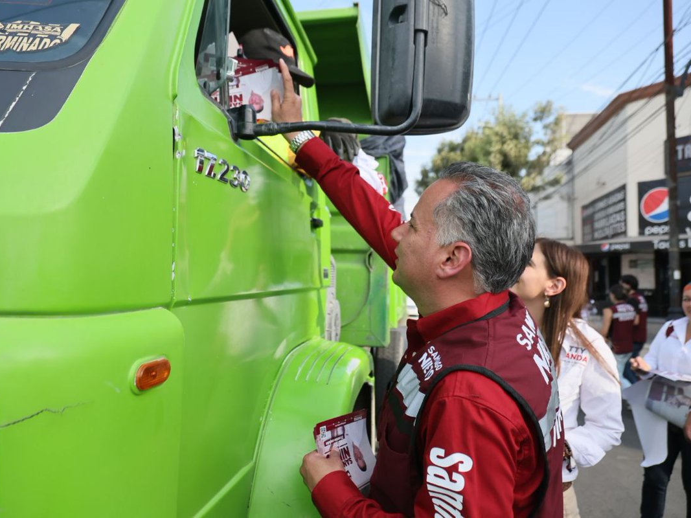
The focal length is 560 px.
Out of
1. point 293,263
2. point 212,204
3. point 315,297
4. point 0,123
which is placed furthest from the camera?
point 315,297

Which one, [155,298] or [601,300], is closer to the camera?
[155,298]

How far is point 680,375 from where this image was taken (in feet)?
12.3

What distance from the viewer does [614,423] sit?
223 cm

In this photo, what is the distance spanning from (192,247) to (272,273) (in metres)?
0.56

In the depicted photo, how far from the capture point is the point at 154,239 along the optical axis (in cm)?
115

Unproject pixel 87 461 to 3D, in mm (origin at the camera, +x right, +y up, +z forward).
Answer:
(-459, -361, 976)

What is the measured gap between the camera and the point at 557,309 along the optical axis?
2.44 meters

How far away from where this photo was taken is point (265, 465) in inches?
66.0

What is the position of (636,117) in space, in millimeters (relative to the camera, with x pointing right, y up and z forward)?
(10036, 4876, 19376)

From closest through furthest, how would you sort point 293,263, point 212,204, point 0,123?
point 0,123, point 212,204, point 293,263

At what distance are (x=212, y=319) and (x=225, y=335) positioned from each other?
0.32 ft

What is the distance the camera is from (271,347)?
1.84m

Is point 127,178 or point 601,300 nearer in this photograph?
point 127,178

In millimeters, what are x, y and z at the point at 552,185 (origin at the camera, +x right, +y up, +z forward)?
(8942, 3174, 24196)

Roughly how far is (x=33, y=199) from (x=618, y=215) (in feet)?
72.9

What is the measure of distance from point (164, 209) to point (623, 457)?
18.0 ft

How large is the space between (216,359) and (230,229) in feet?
1.14

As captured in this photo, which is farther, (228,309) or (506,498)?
(228,309)

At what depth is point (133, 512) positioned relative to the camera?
1.06 meters

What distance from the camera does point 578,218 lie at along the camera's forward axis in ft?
84.6

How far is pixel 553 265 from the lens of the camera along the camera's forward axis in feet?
7.91

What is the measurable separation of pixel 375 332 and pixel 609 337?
16.7ft
